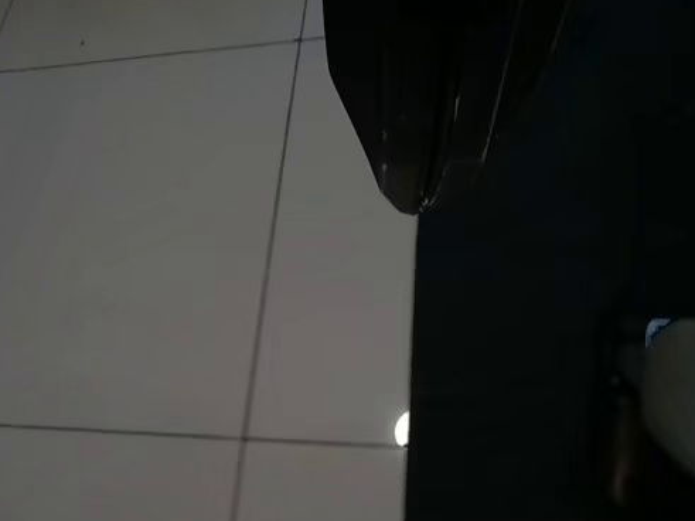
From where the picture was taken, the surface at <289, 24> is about 86.2 centimeters away.
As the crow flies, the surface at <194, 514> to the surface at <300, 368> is 18.9 centimeters.
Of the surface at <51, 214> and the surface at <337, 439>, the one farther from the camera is the surface at <51, 214>.
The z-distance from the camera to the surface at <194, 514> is 60.2 centimeters.
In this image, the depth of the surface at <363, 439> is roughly 59.1 centimeters.
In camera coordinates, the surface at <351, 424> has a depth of 60.1 centimeters.
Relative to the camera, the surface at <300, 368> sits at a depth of 64.0 centimeters.
